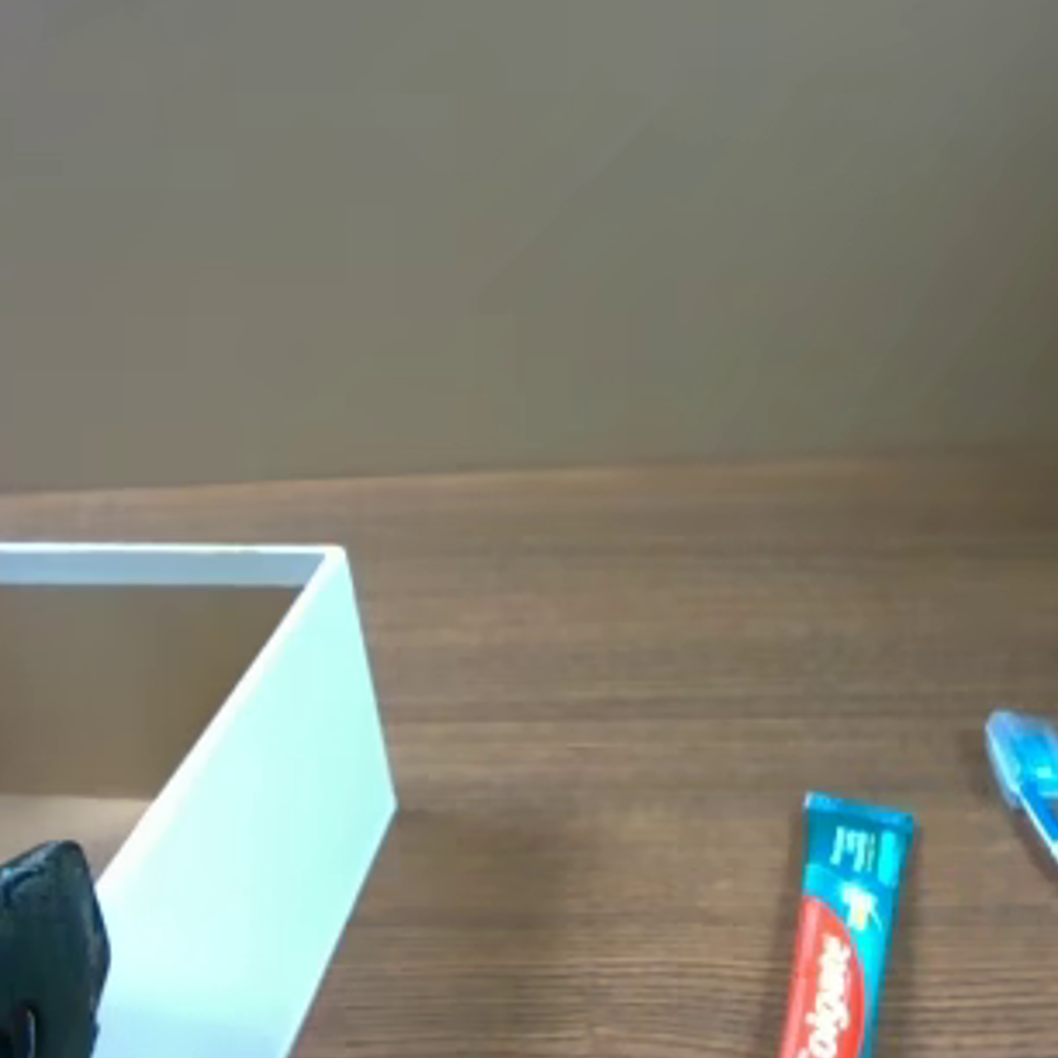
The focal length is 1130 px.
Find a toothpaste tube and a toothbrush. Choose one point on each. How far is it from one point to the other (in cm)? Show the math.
Toothpaste tube: at (859, 834), depth ≈ 34.8 cm
Toothbrush: at (1035, 769), depth ≈ 37.3 cm
Gap in the image plane ≈ 6.5 cm
Depth gap = 37.3 - 34.8 = 2.5 cm
Straight-line distance = √(gap in the image plane² + depth gap²) = √(6.5² + 2.5²) = 7.0 cm
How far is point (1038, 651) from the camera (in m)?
0.450
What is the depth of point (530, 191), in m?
0.564
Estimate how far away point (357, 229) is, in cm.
57.0
